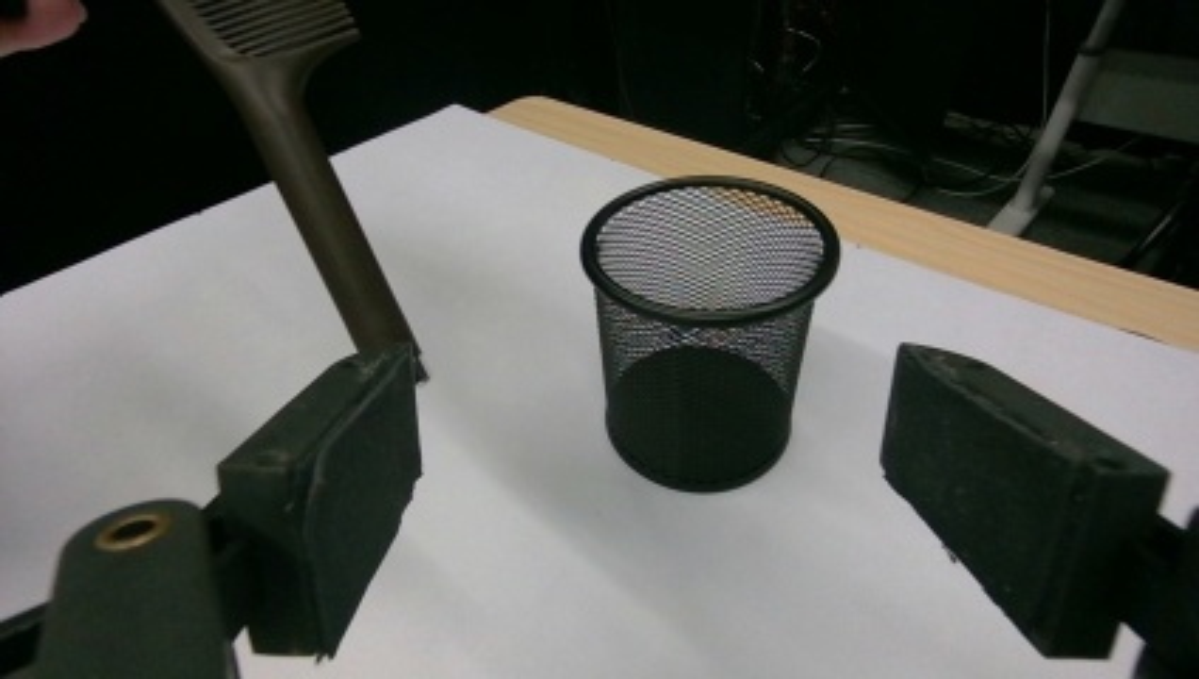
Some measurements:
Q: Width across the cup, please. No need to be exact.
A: 7 cm
